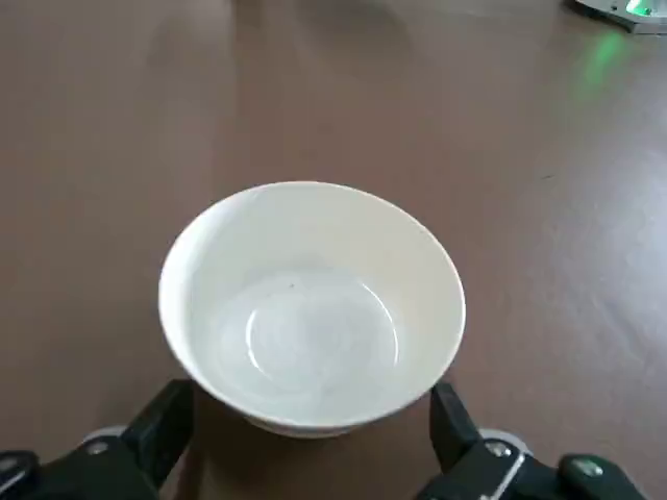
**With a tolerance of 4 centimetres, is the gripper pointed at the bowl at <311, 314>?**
yes

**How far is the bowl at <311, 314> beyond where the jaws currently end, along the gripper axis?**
~0.046 metres

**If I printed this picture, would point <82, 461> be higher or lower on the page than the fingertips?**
lower

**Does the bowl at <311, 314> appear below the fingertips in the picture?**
no

